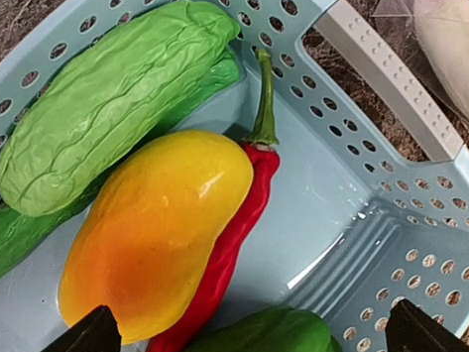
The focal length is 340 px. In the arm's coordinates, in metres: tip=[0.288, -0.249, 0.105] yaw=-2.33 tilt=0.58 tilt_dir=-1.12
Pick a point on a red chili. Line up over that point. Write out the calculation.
Red chili: pixel (166, 347)
Going straight down, the gripper lands at: (222, 272)
Offset right in the picture ≈ -0.030 m
Offset up in the picture ≈ -0.041 m
Picture right, in the arm's axes = (cos(yaw), sin(yaw)) = (cos(-2.33), sin(-2.33)) = (-0.688, -0.725)
Picture up, in the arm's axes = (-sin(yaw), cos(yaw)) = (0.725, -0.688)
Move = offset right * picture right + offset up * picture up = -0.030 * (-0.688, -0.725) + (-0.041) * (0.725, -0.688) = (-0.009, 0.050) m
Goal = tip + move = (0.288, -0.249) + (-0.009, 0.050) = (0.279, -0.199) m
Distance to move = sqrt((-0.009)^2 + 0.050^2) = 0.051 m
Lined up before the move (within 0.02 m)? 0.051 >= 0.02, so no
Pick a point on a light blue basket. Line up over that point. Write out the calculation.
Light blue basket: pixel (366, 228)
Going straight down, the gripper lands at: (222, 272)
Offset right in the picture ≈ 0.092 m
Offset up in the picture ≈ 0.015 m
Picture right, in the arm's axes = (cos(yaw), sin(yaw)) = (cos(-2.33), sin(-2.33)) = (-0.688, -0.725)
Picture up, in the arm's axes = (-sin(yaw), cos(yaw)) = (0.725, -0.688)
Move = offset right * picture right + offset up * picture up = 0.092 * (-0.688, -0.725) + 0.015 * (0.725, -0.688) = (-0.052, -0.077) m
Goal = tip + move = (0.288, -0.249) + (-0.052, -0.077) = (0.236, -0.326) m
Distance to move = sqrt((-0.052)^2 + (-0.077)^2) = 0.093 m
Lined up before the move (within 0.02 m)? 0.093 >= 0.02, so no
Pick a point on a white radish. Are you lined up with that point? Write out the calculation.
White radish: pixel (467, 55)
Going straight down, the gripper lands at: (222, 272)
Offset right in the picture ≈ 0.136 m
Offset up in the picture ≈ 0.112 m
Picture right, in the arm's axes = (cos(yaw), sin(yaw)) = (cos(-2.33), sin(-2.33)) = (-0.688, -0.725)
Picture up, in the arm's axes = (-sin(yaw), cos(yaw)) = (0.725, -0.688)
Move = offset right * picture right + offset up * picture up = 0.136 * (-0.688, -0.725) + 0.112 * (0.725, -0.688) = (-0.012, -0.176) m
Goal = tip + move = (0.288, -0.249) + (-0.012, -0.176) = (0.276, -0.425) m
Distance to move = sqrt((-0.012)^2 + (-0.176)^2) = 0.176 m
Lined up (within 0.02 m)? 0.176 >= 0.02, so no
